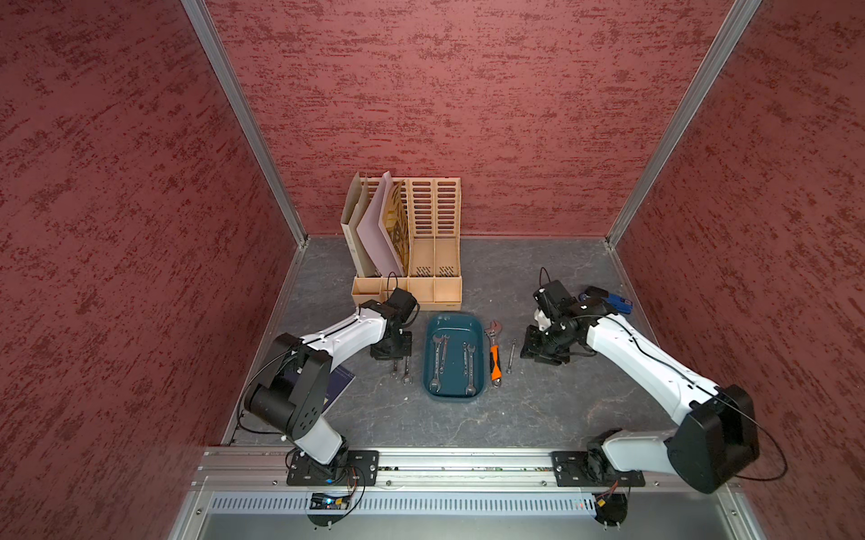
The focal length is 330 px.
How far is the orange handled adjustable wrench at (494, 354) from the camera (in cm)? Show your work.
True span ≈ 19.3 cm
Edge pixels: (493, 321), (495, 387)
Apparent span = √((495 − 493)² + (387 − 321)²) = 66 px
Depth = focal length × true span / apparent span = 330 × 19.3 / 66 = 96.5 cm
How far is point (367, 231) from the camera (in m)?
0.90
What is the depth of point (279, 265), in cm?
111.5
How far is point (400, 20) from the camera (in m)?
0.73
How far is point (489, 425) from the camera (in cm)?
82.0
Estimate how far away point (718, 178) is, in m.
0.80
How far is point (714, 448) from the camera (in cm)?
40.7
